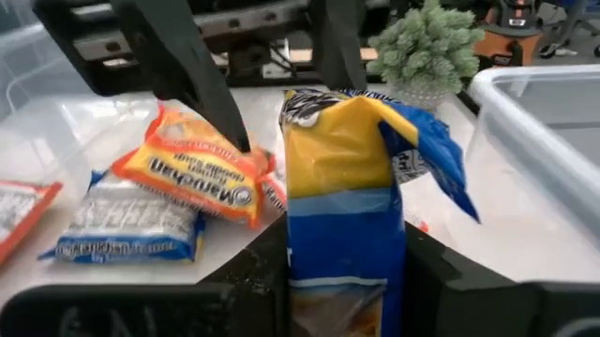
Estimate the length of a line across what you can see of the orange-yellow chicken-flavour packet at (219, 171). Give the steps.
Physical size ≈ 11.5 cm
Edge pixels: (145, 141), (261, 188)
Size in pixels = √((261 − 145)² + (188 − 141)²) = 125 px
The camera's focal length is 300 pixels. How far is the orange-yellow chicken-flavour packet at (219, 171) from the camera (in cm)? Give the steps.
Depth = focal length × physical size / size in pixels = 300 × 11.5 / 125 = 27.6 cm
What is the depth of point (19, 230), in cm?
26.7
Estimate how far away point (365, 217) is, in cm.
7.3
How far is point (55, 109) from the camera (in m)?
0.47
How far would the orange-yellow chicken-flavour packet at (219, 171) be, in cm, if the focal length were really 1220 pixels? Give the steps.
Depth = focal length × physical size / size in pixels = 1220 × 11.5 / 125 = 112.2 cm
